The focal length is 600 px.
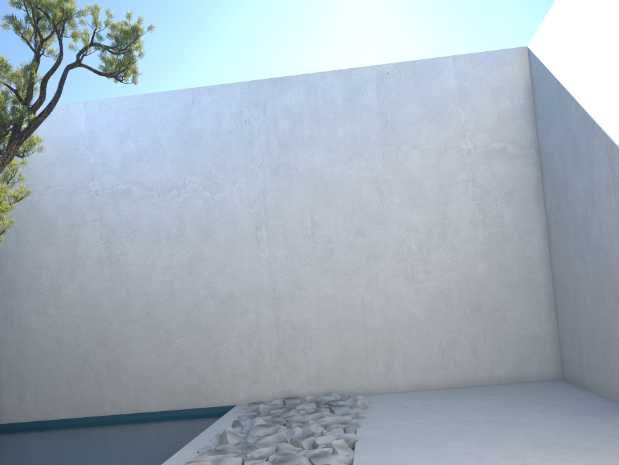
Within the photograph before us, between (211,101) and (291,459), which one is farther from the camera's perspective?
(211,101)

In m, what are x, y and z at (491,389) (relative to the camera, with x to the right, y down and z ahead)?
(1.43, 1.22, 4.55)

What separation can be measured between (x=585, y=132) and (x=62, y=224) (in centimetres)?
424

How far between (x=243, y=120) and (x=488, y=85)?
6.85 feet

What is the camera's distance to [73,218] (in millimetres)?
5291

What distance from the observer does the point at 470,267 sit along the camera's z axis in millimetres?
4887

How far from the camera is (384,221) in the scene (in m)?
5.00

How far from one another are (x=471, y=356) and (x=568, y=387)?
0.78 m

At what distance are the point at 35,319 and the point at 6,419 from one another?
909 mm

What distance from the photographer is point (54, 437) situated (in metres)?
4.52

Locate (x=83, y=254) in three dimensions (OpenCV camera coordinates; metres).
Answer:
(-1.97, 0.19, 5.24)

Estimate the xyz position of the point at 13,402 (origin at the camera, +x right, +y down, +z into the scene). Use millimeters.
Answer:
(-2597, 1488, 5164)

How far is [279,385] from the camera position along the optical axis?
195 inches

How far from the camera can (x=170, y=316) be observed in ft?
16.8

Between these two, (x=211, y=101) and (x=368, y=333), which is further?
(x=211, y=101)

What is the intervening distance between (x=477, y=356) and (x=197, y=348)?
2.35 meters

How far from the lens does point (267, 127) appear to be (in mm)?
5200

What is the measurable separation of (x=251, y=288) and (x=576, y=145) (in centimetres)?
273

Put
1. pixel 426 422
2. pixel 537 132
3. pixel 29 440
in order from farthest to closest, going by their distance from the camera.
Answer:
pixel 537 132 → pixel 29 440 → pixel 426 422

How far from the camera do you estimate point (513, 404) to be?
389 centimetres

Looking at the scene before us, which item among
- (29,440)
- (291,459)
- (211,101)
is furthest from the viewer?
(211,101)

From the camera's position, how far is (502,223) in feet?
16.1

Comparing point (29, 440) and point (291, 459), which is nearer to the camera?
point (291, 459)
